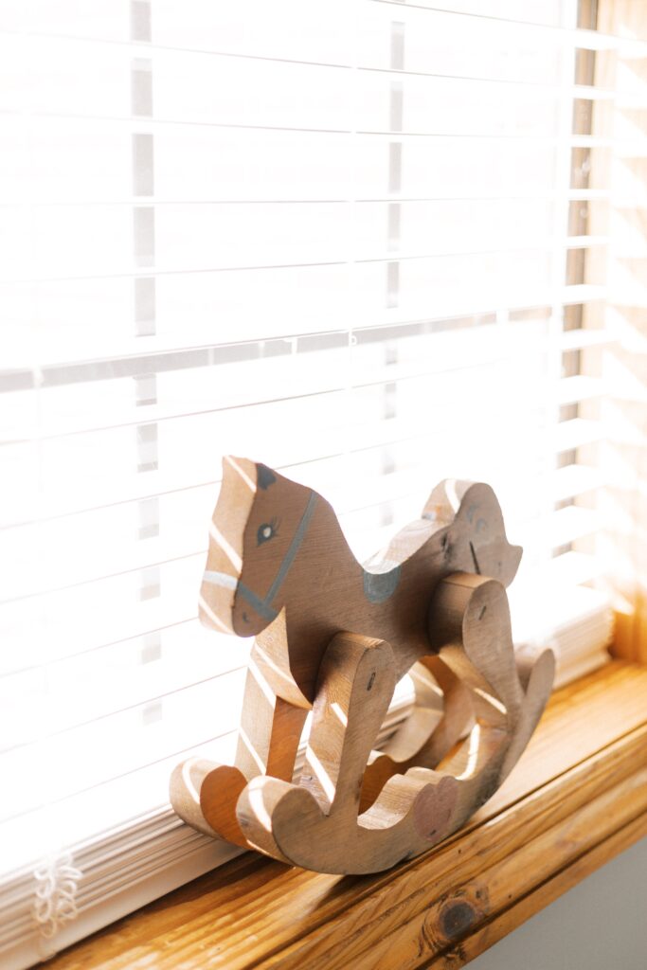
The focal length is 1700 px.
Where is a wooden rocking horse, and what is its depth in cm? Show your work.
Location: (360, 673)
Edge pixels: (342, 871), (441, 483)
Size in the image = sqrt((441 - 342)^2 + (871 - 483)^2) = 400 px
Real size: about 23.0 cm
Depth = focal length * real size / size in the image = 1700 * 23.0 / 400 = 97.8 cm
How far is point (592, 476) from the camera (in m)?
1.320
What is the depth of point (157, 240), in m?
0.947
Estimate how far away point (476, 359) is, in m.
1.162
